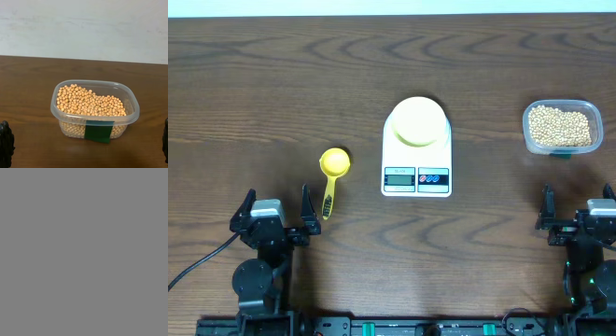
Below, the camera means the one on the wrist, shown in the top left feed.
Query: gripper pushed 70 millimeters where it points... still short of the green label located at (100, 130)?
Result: yes
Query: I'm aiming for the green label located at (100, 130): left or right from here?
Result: right
